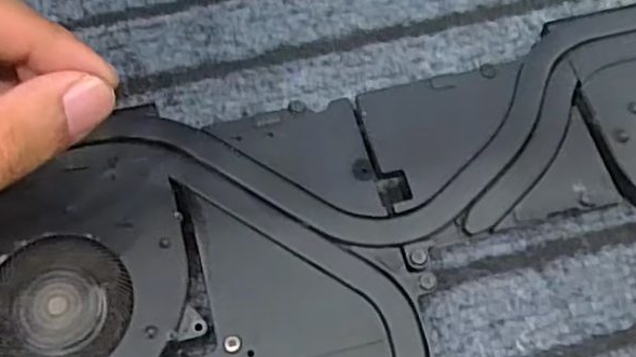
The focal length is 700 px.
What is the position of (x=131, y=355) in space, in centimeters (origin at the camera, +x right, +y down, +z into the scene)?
(-6.0, 5.7, 22.1)

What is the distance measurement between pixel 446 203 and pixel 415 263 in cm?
2.6

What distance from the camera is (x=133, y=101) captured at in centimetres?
27.2

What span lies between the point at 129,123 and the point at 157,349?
88 mm

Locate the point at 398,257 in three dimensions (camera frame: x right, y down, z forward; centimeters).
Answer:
(2.7, 2.7, 24.0)

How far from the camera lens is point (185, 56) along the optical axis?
28.5 centimetres

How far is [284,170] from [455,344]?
0.085 m

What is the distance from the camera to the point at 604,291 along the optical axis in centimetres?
24.8

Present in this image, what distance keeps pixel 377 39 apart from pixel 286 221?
0.094 meters

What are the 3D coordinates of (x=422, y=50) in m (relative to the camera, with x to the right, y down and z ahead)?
(0.042, -0.052, 0.291)

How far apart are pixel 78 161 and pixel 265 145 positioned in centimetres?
6.6

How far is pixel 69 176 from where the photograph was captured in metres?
0.241

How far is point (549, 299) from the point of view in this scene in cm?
24.5

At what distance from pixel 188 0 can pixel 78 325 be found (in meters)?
0.145

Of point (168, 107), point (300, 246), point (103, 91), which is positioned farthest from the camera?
point (168, 107)

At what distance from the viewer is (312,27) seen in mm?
294

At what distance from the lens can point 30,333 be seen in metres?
0.221

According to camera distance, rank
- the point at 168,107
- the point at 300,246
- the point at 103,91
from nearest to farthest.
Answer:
the point at 103,91, the point at 300,246, the point at 168,107

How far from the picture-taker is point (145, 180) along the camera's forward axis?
245mm

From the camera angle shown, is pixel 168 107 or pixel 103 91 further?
pixel 168 107

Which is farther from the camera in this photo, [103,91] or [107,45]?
[107,45]

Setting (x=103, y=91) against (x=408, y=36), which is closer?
(x=103, y=91)

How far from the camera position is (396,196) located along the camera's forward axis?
0.819ft
